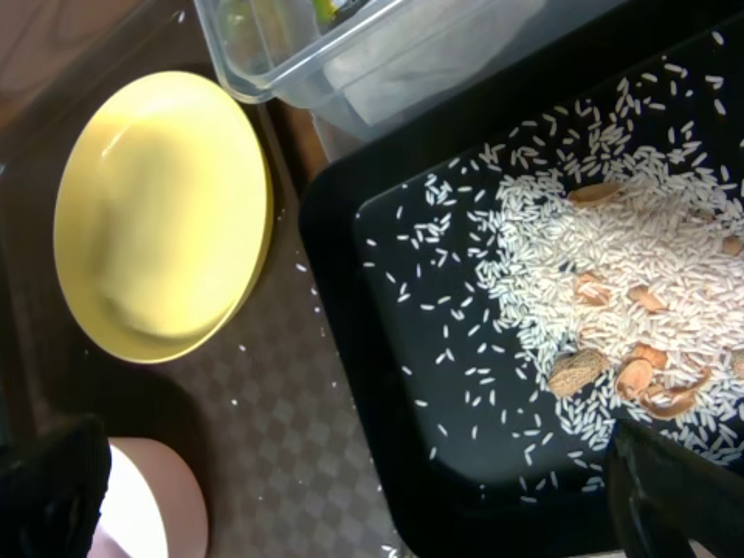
If you cut the picture in two and binned the half without the part of the dark brown tray at pixel (247, 408), which half, right or left, did you bin? right
If the image were rotated by four quarter turns, would the yellow plate at pixel (163, 206) sit on the left or right? left
